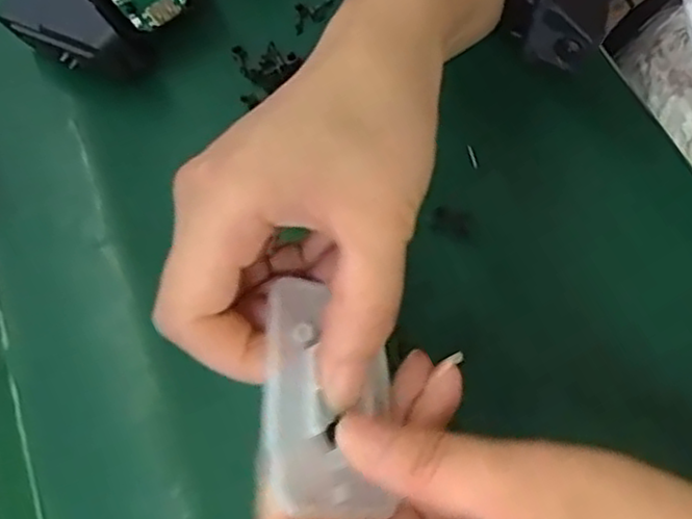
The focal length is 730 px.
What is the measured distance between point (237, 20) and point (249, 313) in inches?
7.53

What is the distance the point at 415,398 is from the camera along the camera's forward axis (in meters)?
0.235

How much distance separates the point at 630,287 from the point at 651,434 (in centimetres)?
6.1

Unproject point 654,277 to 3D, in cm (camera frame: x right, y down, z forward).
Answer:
(13.4, 0.8, 30.9)

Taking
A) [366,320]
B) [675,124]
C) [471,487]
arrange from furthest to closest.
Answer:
[675,124] → [366,320] → [471,487]

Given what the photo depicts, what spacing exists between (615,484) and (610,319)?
5.46 inches

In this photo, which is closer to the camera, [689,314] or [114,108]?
[689,314]

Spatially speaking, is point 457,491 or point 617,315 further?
point 617,315

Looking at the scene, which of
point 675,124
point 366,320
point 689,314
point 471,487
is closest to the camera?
point 471,487

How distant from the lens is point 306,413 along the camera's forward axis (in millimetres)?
217

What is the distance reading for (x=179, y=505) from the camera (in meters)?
0.285

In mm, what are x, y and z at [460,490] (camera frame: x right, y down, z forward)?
(30, 58, 191)

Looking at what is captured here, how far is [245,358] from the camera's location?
8.63 inches

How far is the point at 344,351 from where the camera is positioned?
215 mm

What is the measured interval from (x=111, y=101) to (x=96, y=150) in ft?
0.087

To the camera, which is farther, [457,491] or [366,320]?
[366,320]

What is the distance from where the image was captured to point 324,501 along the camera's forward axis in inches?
8.20

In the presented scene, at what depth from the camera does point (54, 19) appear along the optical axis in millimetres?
340

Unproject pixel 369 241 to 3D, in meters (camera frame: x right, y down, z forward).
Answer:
(0.007, -0.005, 0.213)

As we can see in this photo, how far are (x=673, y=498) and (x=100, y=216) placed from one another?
25.6 cm

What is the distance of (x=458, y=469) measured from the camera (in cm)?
19.5

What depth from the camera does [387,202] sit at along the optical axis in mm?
214

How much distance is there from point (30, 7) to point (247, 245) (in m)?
0.212
